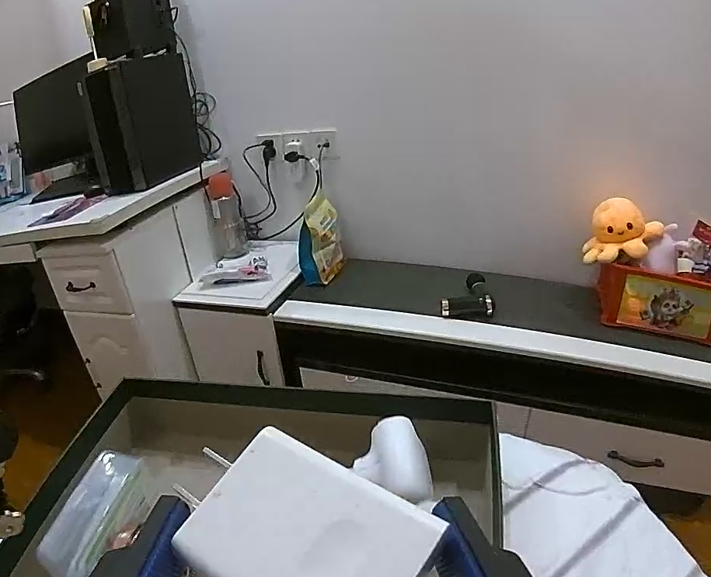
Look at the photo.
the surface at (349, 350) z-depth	1122 mm.
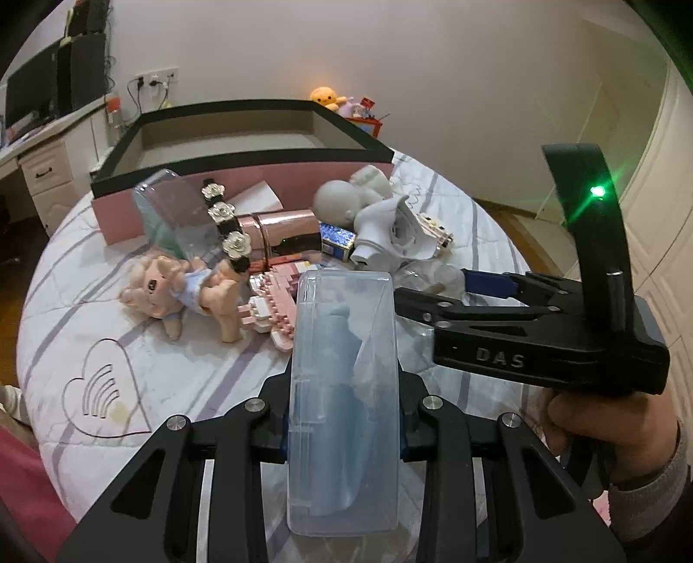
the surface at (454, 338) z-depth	101 mm.
